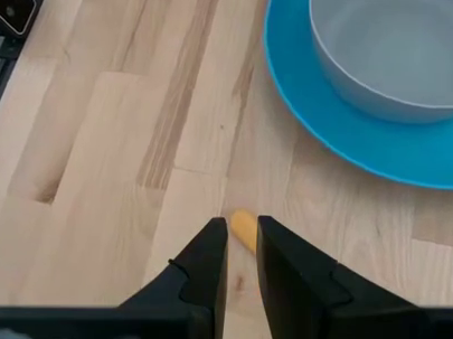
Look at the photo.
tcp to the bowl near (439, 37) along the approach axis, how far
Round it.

21 centimeters

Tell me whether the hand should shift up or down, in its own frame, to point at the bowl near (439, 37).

up

